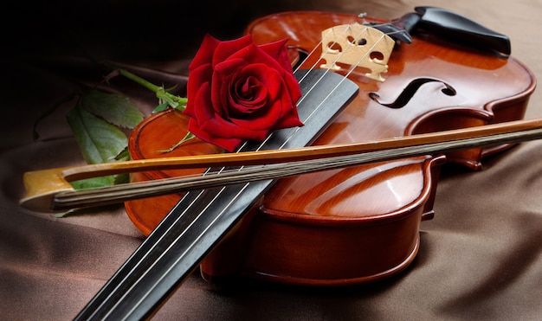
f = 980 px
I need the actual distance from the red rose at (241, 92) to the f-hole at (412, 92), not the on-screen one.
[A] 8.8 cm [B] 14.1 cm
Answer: B
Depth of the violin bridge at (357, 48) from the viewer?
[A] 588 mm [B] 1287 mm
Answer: A
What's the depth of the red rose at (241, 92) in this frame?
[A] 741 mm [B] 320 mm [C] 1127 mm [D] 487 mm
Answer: D
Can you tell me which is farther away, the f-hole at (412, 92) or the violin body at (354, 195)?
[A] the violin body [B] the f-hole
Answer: B
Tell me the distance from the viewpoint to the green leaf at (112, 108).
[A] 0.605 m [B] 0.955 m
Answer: A
